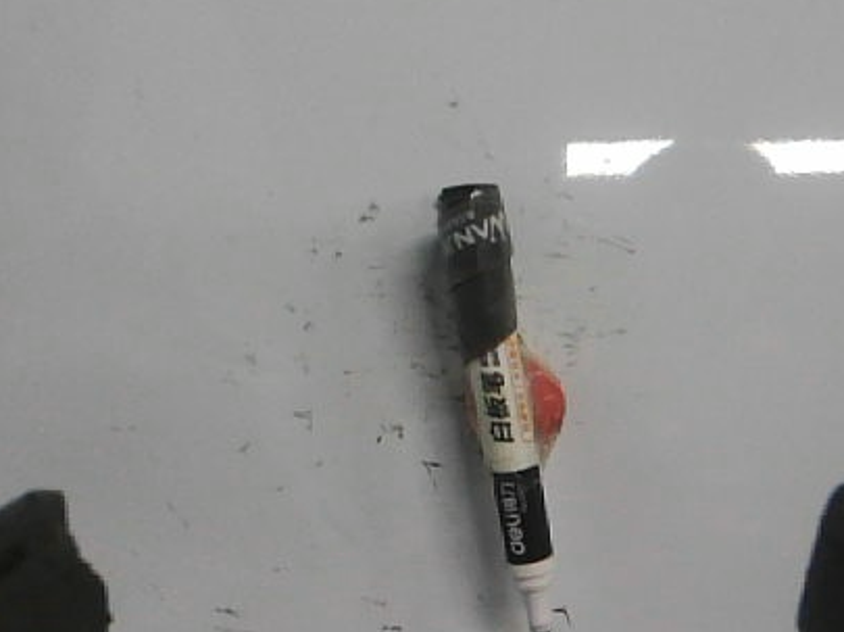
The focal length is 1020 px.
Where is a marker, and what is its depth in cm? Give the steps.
Position in the image: (472, 220)
Opposite edges: (476, 424), (531, 415)
Apparent size = √((531 − 476)² + (424 − 415)²) = 56 px
Physical size ≈ 1.6 cm
Depth = focal length × physical size / apparent size = 1020 × 1.6 / 56 = 29.1 cm
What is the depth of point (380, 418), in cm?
31.8
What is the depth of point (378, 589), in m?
0.325
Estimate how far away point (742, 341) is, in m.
0.312
